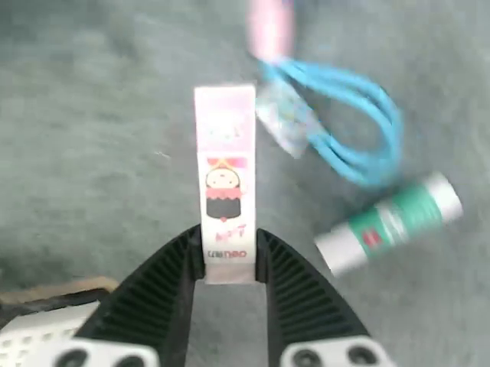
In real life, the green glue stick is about 8.3 centimeters long.
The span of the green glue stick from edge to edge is 2.7 centimeters.
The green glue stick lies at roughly 19.5 centimeters from the camera.
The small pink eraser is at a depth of 11.3 centimeters.
